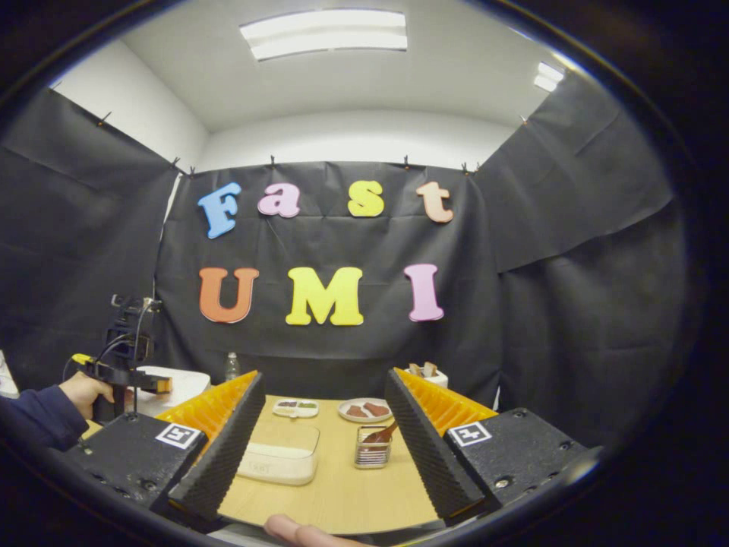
> Which one is closer up, the point at (396, 258) or the point at (336, 101)?
the point at (396, 258)
> Measure the straight-line distance from the point at (430, 213) to the point at (396, 258). In centimeters, please.
42 centimeters
> What's the z-distance of the point at (349, 264) from the camera (centimeters)?
125 centimeters
> Which of these two is further from the camera: the point at (392, 224), the point at (360, 456)?
the point at (392, 224)
